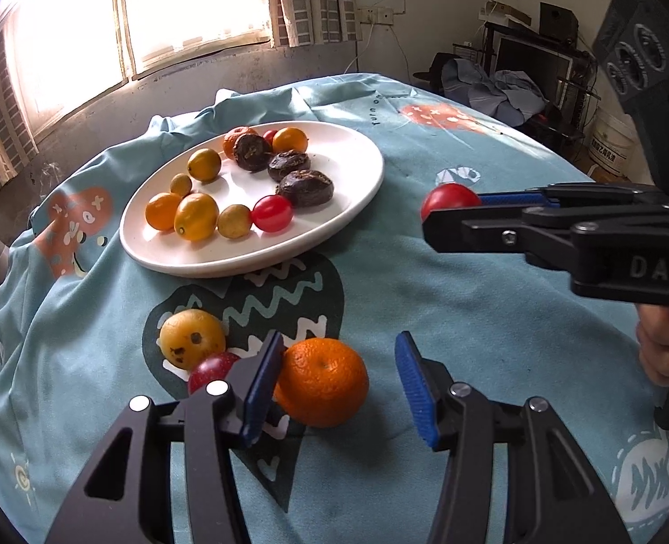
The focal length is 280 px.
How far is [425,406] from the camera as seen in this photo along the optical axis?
0.071 meters

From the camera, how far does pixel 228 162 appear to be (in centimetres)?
30.2

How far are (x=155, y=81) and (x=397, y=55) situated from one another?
1.047m

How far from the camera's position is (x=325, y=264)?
0.614ft

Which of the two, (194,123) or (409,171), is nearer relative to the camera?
(409,171)

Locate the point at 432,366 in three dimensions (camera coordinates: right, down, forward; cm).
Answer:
(3.4, 3.3, 8.7)

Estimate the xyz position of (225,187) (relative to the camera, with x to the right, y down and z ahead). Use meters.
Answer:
(-0.116, -0.089, 0.267)

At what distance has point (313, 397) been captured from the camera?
0.350ft

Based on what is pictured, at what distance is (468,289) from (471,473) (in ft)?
0.463

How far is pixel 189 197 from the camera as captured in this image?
0.188 metres

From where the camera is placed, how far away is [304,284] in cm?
17.6

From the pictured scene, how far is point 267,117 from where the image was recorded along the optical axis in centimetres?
35.0

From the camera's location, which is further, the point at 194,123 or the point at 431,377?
the point at 194,123

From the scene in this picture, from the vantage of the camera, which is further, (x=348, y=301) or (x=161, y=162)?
(x=161, y=162)

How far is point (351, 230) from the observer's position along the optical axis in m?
0.208

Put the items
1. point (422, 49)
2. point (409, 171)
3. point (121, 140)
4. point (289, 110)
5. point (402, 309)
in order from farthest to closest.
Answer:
point (422, 49) → point (121, 140) → point (289, 110) → point (409, 171) → point (402, 309)

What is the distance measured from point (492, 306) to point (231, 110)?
0.416 metres

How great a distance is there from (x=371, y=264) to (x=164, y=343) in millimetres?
140

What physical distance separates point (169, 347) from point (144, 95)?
105.3 cm

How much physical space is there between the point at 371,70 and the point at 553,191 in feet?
4.053

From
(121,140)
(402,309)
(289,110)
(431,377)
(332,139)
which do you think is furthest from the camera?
(121,140)

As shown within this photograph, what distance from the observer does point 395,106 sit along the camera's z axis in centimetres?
39.1

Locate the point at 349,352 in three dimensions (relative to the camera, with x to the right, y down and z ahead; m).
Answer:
(0.007, 0.036, 0.119)
